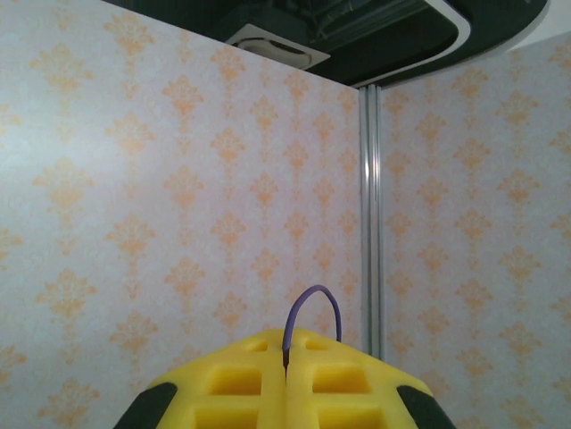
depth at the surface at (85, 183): 16.0in.
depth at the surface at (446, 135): 25.4in.
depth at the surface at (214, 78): 20.4in.
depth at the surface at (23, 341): 14.4in.
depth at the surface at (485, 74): 23.4in.
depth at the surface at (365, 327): 29.8in.
